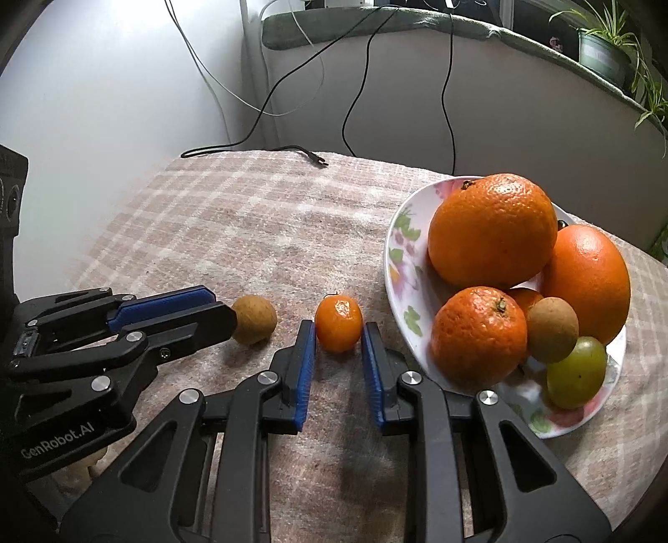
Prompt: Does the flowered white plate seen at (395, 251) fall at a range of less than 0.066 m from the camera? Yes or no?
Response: No.

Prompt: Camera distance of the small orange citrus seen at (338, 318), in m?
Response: Its depth is about 0.117 m.

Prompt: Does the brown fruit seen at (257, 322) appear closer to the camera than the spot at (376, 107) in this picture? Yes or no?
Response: Yes.

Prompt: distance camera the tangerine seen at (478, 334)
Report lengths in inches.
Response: Somewhere near 2.9 in.

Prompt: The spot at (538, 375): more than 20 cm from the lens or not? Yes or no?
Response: No.

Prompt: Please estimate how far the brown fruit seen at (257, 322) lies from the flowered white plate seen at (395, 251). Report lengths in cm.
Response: Roughly 7.8 cm in a straight line.

